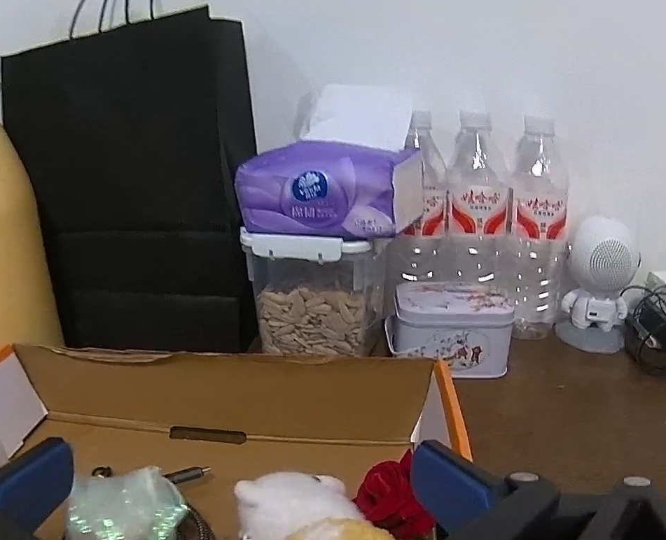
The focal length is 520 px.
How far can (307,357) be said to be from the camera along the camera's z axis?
341 mm

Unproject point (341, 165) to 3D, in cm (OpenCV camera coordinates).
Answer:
(0.8, -8.1, 40.2)

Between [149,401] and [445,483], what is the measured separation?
11.75 inches

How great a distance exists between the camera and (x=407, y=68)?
50.5cm

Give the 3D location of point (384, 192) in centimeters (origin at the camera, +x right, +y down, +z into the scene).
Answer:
(4.0, -5.9, 39.3)

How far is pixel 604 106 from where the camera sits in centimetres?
49.1

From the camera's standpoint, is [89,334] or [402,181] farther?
[89,334]

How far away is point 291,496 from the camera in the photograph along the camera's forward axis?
240mm

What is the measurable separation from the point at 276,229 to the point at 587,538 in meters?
0.39

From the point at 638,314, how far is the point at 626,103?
227mm

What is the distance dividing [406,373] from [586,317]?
0.28 metres

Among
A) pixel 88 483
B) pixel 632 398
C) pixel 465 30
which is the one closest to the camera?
pixel 88 483

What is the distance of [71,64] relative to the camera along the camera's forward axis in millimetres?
435

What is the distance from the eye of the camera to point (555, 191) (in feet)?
1.58

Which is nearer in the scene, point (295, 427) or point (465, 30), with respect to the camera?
point (295, 427)

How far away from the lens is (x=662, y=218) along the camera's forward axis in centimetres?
51.8

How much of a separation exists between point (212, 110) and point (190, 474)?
0.29m

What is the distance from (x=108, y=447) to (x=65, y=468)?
267mm

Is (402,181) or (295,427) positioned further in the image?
(402,181)

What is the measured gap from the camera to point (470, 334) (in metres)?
0.44

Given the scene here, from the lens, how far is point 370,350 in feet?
1.55

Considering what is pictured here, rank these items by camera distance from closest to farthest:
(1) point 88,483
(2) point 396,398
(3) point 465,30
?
(1) point 88,483
(2) point 396,398
(3) point 465,30

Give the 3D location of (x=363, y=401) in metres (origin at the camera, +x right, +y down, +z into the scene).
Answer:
(0.022, 0.089, 0.348)
